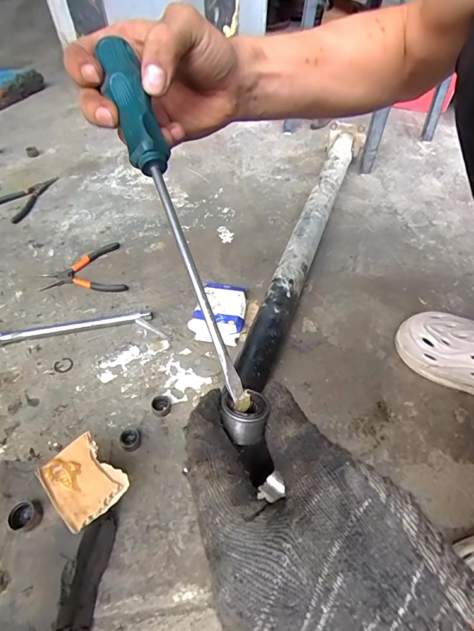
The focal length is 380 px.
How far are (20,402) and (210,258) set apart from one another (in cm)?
36.5

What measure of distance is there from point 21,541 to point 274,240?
563 mm

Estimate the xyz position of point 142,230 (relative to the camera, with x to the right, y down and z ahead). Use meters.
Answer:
(-0.178, -0.159, 0.711)

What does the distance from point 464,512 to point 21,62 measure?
1.013m

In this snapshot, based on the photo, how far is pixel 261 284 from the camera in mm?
643

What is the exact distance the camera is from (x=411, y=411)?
0.507 m

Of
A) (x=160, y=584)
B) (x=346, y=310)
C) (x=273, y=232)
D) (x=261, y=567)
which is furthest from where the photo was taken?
(x=273, y=232)

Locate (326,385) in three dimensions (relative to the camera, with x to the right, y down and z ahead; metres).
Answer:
(0.127, 0.098, 0.536)

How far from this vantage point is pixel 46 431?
0.478 m

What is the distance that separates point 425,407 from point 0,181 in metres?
0.852

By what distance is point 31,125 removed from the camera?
784 mm

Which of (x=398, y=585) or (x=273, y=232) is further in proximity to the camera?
(x=273, y=232)

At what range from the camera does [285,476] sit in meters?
0.163

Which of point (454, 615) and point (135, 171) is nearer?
point (454, 615)

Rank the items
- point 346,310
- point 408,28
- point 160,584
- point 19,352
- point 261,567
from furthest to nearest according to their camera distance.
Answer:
point 346,310 > point 19,352 > point 160,584 > point 408,28 > point 261,567

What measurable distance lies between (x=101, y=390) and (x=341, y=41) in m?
0.476

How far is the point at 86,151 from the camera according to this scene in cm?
79.0

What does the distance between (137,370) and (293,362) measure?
22.6 centimetres

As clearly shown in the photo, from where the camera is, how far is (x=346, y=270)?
0.663 metres

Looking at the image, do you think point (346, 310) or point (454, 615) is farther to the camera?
point (346, 310)

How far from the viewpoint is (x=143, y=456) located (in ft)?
1.533

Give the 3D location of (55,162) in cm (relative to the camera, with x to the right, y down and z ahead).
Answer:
(-37.4, -31.7, 78.2)

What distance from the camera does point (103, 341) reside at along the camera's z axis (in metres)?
0.571
